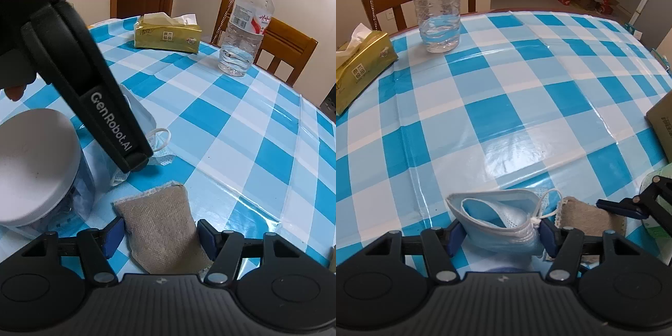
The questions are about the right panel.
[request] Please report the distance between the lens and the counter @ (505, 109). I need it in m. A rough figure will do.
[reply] The distance from the camera to the counter @ (505, 109) is 0.23 meters.
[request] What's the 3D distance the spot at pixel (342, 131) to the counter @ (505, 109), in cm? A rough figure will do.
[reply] Between the spot at pixel (342, 131) and the counter @ (505, 109), the distance is 23 centimeters.
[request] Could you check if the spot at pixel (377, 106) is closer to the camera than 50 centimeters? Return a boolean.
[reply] True
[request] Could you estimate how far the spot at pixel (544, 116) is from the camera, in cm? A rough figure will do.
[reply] The spot at pixel (544, 116) sits 23 centimeters from the camera.
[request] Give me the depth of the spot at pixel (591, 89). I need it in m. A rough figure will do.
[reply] The spot at pixel (591, 89) sits 0.26 meters from the camera.
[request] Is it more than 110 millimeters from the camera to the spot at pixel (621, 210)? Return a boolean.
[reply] True
